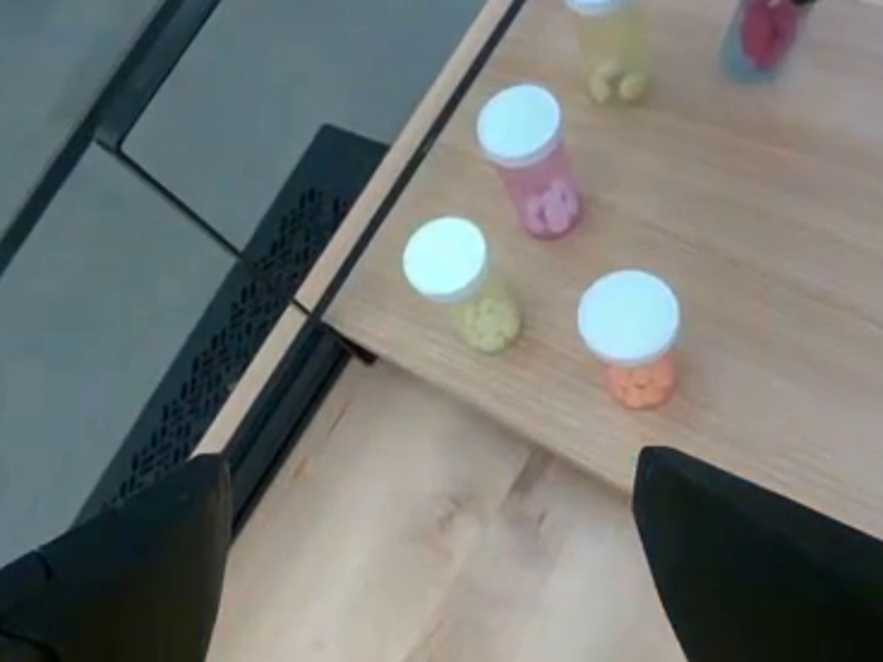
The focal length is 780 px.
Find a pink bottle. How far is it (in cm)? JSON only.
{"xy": [524, 113], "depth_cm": 24.3}
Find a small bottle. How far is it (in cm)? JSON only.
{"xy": [449, 274], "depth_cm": 23.3}
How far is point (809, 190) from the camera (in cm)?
26.3
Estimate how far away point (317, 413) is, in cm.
35.6
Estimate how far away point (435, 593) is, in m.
0.310
